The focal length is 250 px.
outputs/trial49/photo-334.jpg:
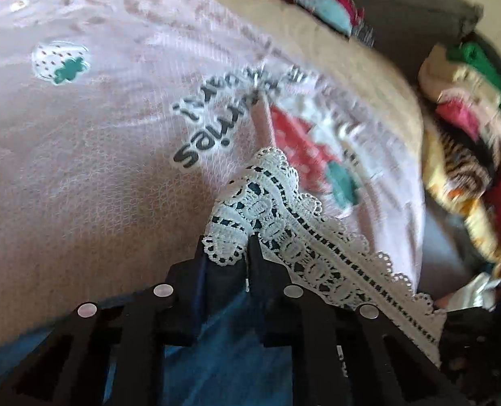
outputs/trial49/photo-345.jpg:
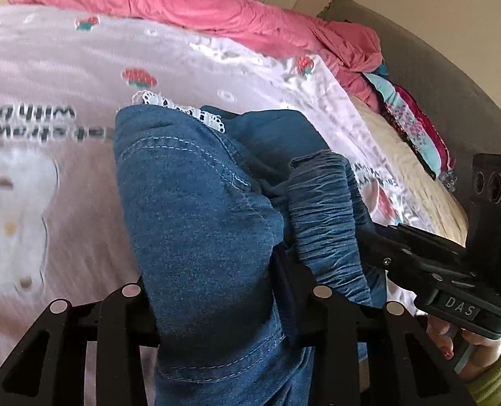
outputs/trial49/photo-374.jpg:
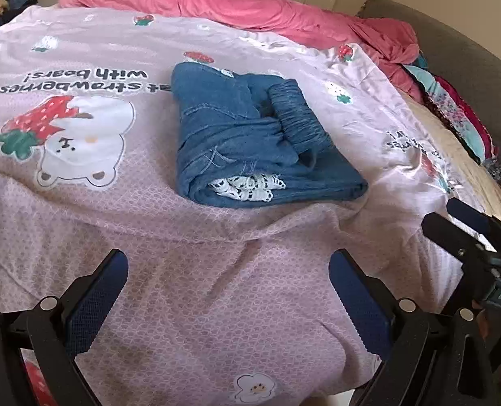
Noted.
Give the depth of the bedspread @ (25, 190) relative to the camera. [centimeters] approx. 12.3 centimeters
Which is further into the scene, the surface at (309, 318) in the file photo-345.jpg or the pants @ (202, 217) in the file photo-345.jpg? the pants @ (202, 217) in the file photo-345.jpg
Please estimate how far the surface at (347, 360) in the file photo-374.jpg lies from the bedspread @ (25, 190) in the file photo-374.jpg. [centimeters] approx. 26.9 centimeters
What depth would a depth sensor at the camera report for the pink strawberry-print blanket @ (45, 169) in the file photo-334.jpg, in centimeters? approx. 12.1 centimeters
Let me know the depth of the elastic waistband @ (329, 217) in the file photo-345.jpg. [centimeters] approx. 12.8 centimeters
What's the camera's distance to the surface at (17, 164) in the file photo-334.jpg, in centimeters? approx. 11.1 centimeters
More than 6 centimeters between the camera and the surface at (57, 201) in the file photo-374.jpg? yes
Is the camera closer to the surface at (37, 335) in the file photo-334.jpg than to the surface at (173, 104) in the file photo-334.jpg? yes
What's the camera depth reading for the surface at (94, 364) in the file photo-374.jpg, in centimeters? approx. 9.8 centimeters
